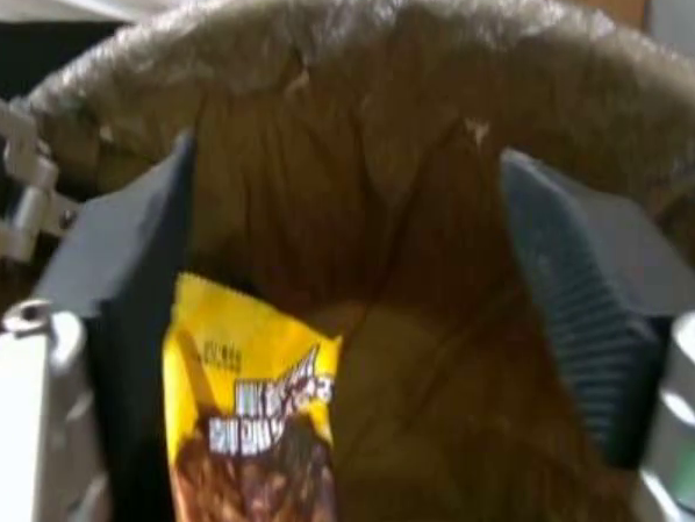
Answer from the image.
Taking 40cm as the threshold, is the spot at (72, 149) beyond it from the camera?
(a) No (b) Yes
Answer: (a)
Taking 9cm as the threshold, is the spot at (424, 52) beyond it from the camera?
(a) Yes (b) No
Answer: (a)
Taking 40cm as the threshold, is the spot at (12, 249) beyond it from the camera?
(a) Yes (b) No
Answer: (b)
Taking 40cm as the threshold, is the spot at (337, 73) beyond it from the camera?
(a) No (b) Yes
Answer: (a)
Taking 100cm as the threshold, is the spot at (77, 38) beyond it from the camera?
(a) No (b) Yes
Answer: (a)
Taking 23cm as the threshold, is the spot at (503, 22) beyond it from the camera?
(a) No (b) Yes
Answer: (a)
